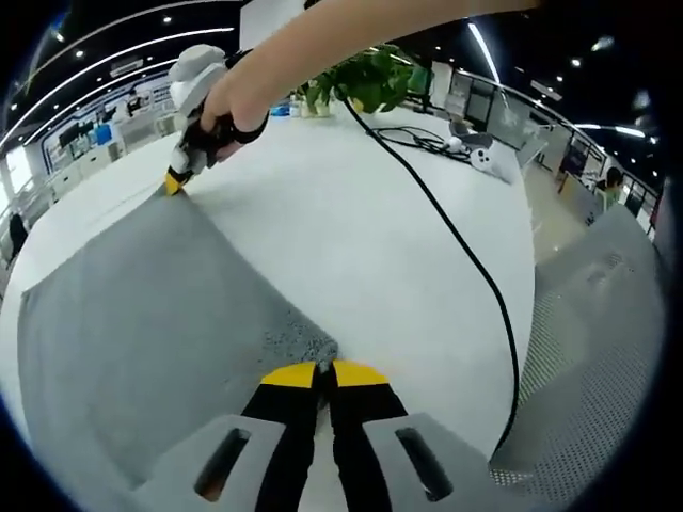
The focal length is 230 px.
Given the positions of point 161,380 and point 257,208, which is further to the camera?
point 257,208

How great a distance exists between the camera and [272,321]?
0.459 ft

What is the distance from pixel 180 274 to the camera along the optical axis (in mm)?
157

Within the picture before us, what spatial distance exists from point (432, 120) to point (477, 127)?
553.2 cm

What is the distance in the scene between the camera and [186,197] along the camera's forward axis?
245mm

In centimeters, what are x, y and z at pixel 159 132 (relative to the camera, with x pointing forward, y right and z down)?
(160.0, -186.6, -136.8)

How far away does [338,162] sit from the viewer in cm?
35.9

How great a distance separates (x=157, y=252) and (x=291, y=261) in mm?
136

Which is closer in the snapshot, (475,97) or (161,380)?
(161,380)

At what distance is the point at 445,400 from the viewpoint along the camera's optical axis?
0.369 feet

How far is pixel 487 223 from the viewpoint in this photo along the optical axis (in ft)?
0.88

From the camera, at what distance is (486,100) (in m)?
3.83

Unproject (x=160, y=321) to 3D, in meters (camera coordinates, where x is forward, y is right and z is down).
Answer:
(0.124, -0.125, 0.045)

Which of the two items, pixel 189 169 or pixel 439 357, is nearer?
pixel 439 357

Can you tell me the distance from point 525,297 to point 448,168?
34.1 cm

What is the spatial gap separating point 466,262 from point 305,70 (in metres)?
0.23

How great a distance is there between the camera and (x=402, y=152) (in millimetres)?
449

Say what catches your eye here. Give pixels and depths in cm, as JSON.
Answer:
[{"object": "potted plant", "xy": [368, 76], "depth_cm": 46.8}, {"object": "white bench", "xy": [364, 245], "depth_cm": 21.1}]
